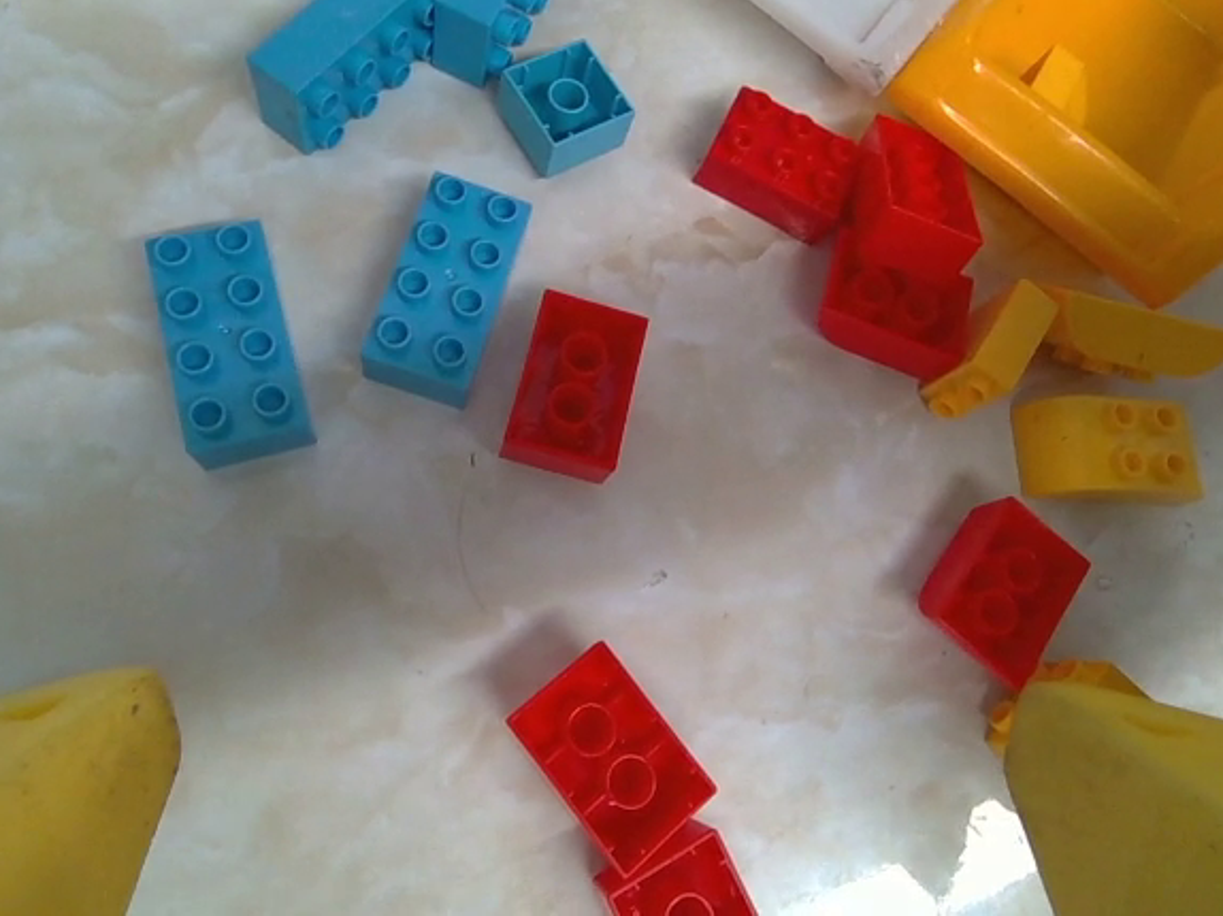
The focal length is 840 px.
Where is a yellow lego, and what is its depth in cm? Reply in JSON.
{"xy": [1085, 446], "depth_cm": 26.9}
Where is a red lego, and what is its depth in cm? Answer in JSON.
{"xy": [1000, 586], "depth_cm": 24.5}
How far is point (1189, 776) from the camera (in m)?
0.069
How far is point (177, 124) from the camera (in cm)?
26.2
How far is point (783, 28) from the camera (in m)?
0.321
